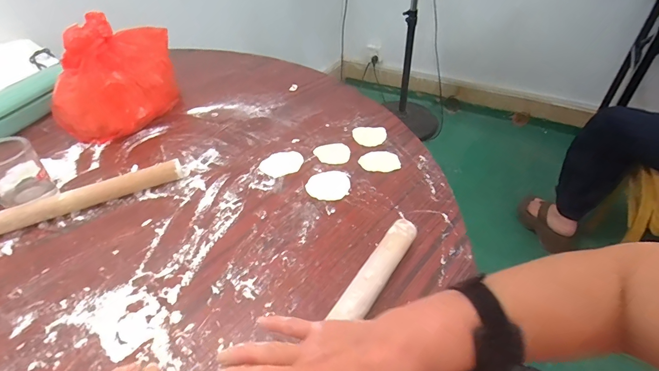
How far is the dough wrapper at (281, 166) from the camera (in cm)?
53.2
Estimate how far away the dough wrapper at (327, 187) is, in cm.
48.9
